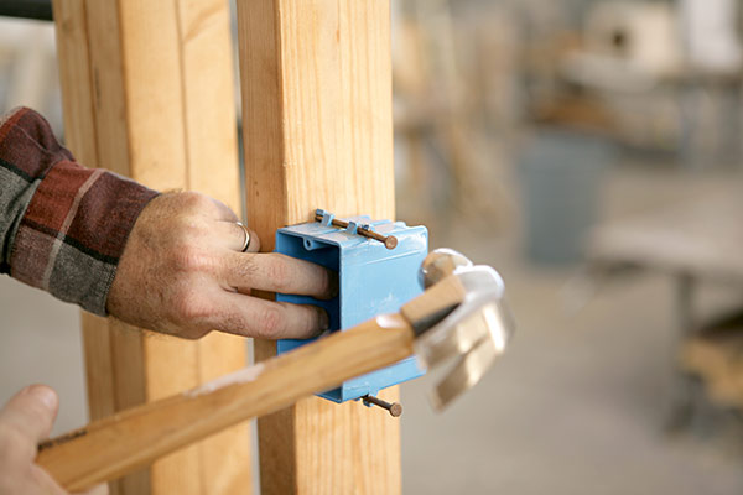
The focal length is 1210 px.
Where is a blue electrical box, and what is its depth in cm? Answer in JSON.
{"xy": [360, 282], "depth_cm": 65.8}
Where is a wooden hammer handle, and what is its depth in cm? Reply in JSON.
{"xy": [222, 404], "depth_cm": 57.1}
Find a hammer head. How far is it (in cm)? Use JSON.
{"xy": [463, 324], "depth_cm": 55.8}
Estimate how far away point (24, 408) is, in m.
0.554
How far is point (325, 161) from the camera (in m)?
0.672
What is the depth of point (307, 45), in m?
0.653
